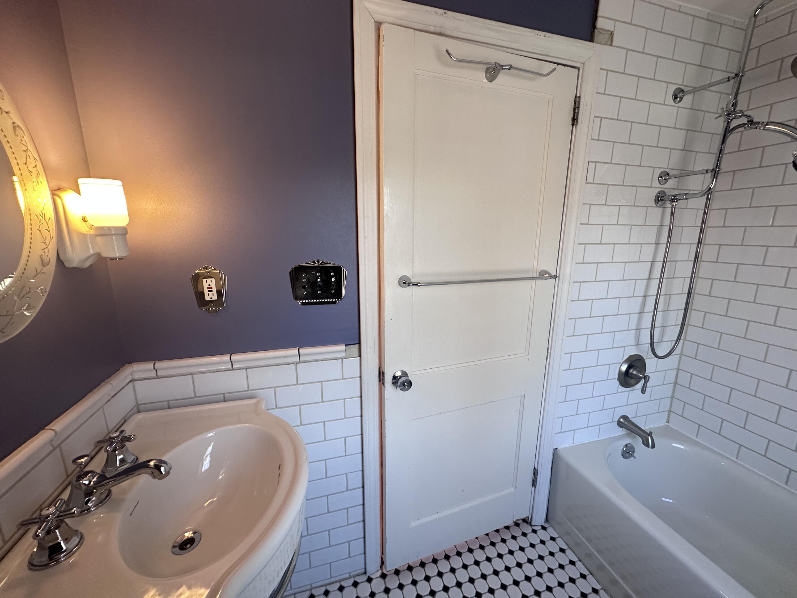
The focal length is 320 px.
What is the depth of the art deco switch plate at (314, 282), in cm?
106.9
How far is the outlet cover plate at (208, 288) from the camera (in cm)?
97.8
